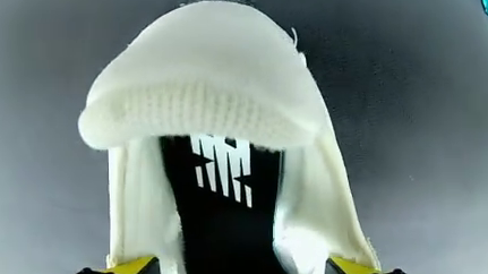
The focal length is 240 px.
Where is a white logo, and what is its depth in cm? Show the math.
Position in the image: (228, 154)
Opposite edges: (196, 172), (249, 169)
Size in the image = sqrt((249 - 196)**2 + (172 - 169)**2) = 53 px
Actual size ~ 2.8 cm
Distance = focal length * actual size / size in the image = 240 * 2.8 / 53 = 12.7 cm
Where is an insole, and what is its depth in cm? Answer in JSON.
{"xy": [222, 178], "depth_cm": 12.4}
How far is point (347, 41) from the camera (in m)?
0.126
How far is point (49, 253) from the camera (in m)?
0.203
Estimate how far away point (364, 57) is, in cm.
12.9
